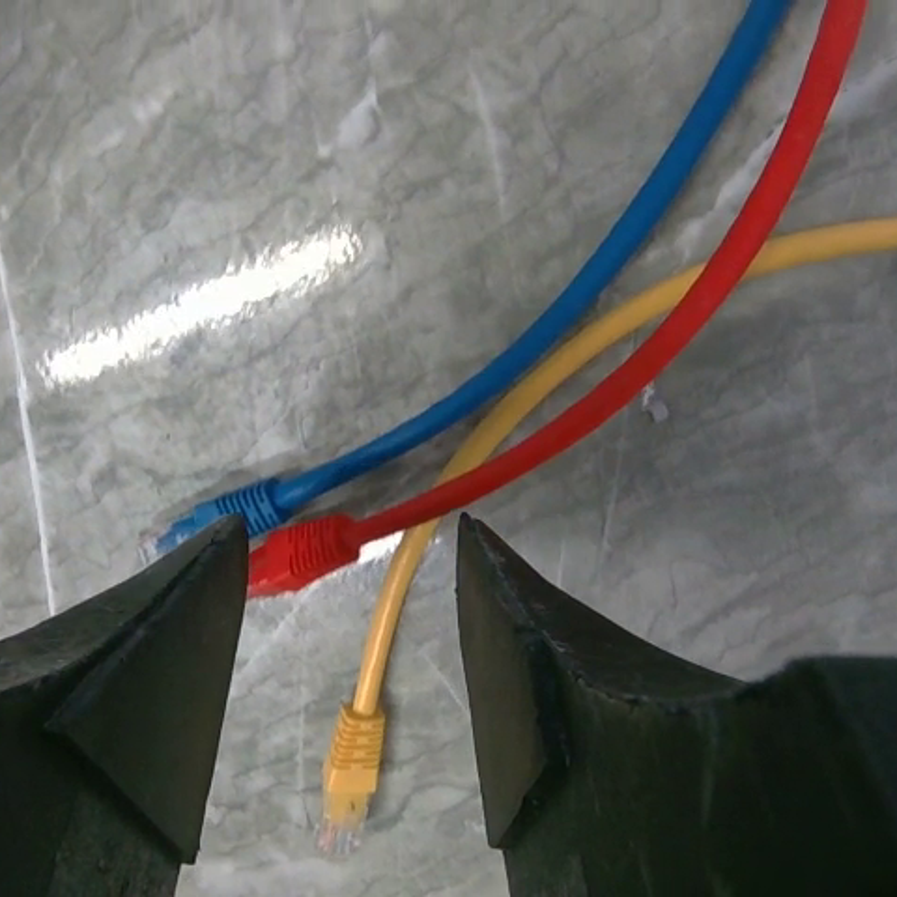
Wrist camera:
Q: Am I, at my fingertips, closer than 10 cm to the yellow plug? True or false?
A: True.
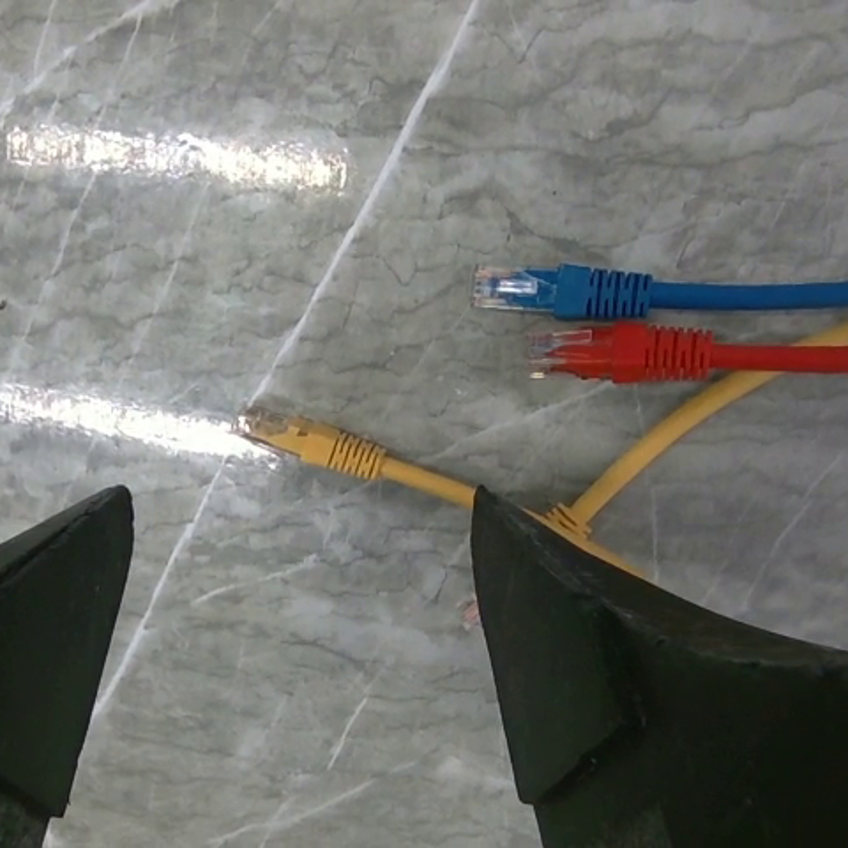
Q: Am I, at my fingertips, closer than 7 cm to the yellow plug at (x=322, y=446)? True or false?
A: True.
